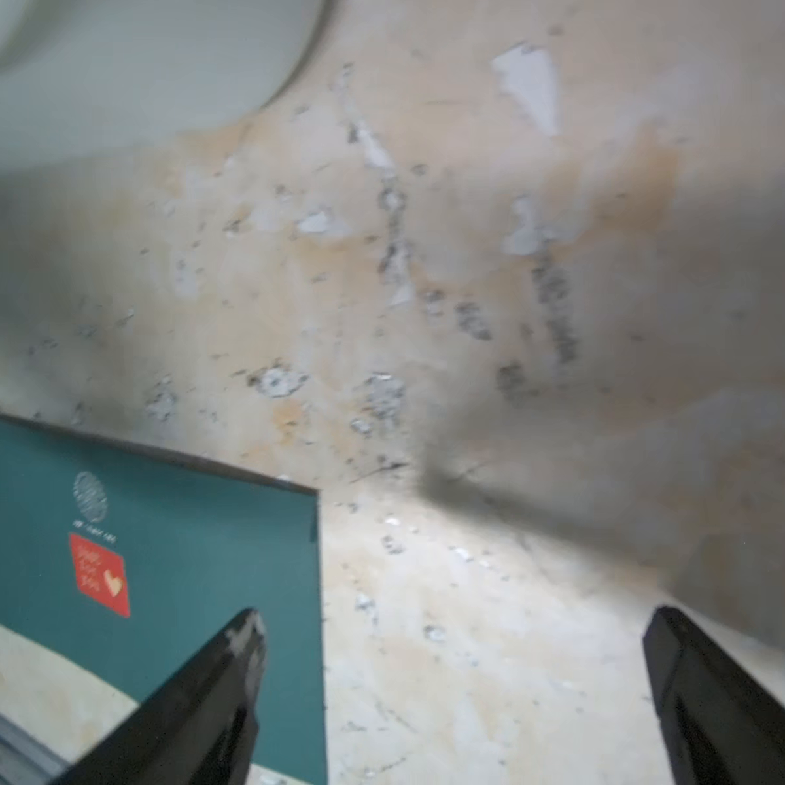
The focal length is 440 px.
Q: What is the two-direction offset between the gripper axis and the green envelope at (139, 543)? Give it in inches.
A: Move the gripper 4.7 in left and 1.7 in down.
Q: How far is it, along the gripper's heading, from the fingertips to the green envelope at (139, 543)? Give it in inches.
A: 2.6 in in the pointing direction.
